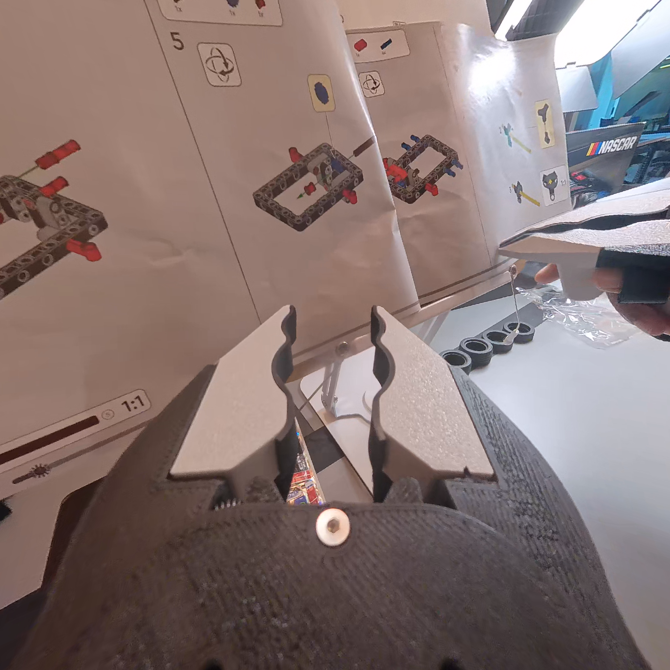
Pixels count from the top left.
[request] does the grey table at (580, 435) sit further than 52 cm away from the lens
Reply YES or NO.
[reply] NO.
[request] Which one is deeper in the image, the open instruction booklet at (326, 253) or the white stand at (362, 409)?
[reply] The white stand.
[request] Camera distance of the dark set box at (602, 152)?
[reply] Approximately 45.4 cm.
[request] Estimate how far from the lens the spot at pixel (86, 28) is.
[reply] Approximately 11.0 cm.
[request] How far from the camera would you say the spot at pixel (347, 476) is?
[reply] Approximately 28.1 cm.
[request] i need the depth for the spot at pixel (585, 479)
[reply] Approximately 25.5 cm.
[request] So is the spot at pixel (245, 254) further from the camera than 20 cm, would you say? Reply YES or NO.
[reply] NO.
